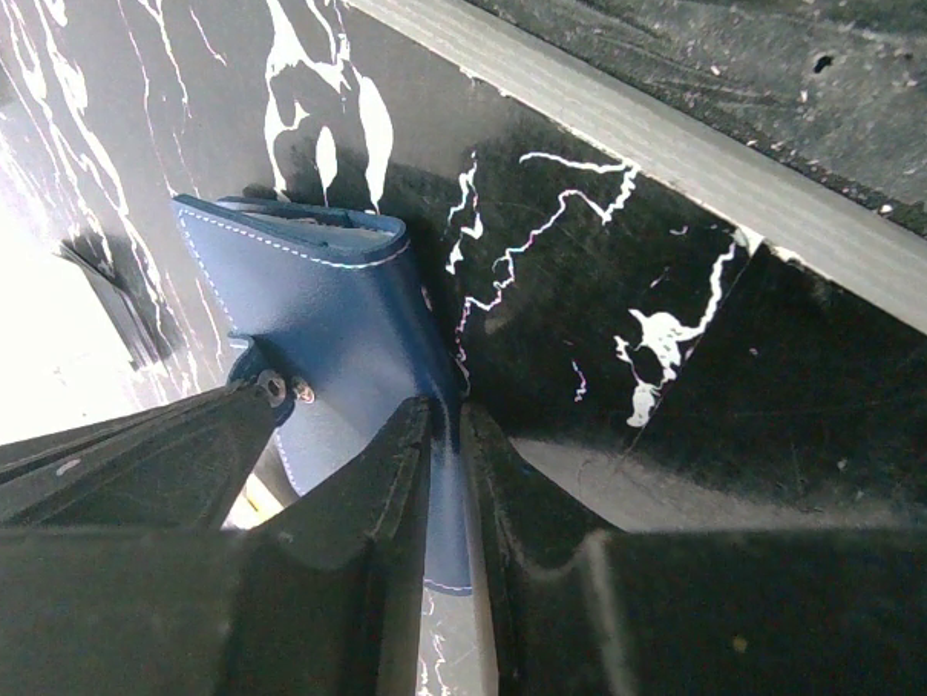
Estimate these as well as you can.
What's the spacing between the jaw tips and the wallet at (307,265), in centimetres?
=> 4.5
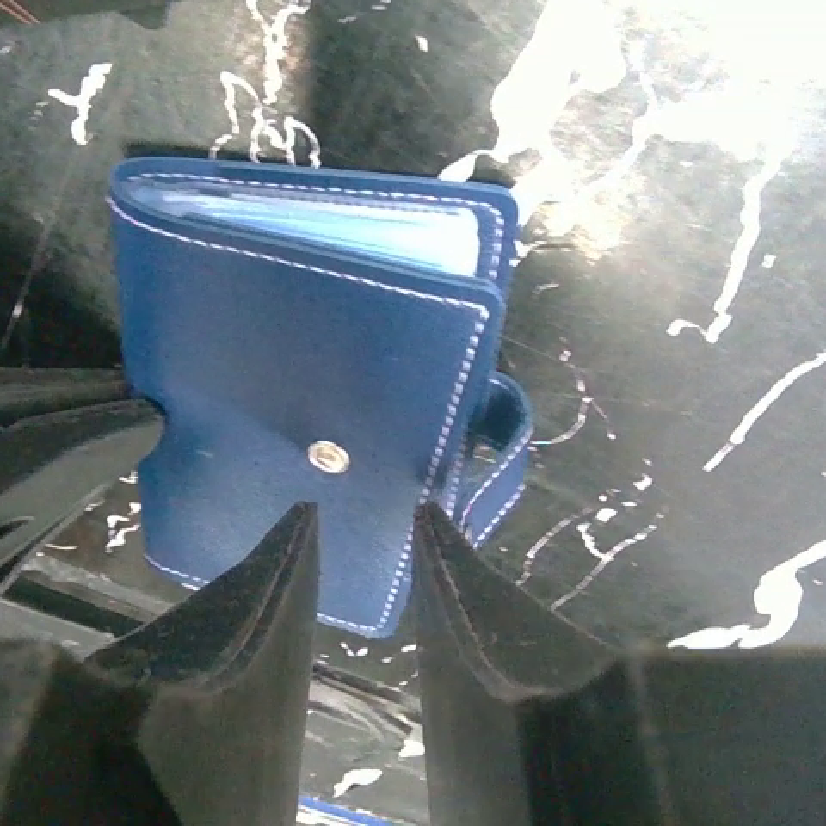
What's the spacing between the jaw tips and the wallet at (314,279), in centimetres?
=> 4.7
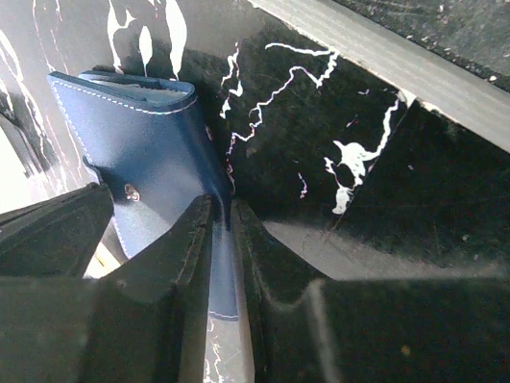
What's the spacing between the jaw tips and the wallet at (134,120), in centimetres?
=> 4.3
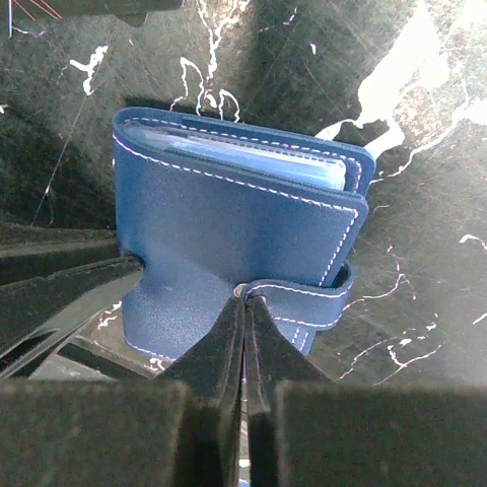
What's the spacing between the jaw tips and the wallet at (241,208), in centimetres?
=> 3.6
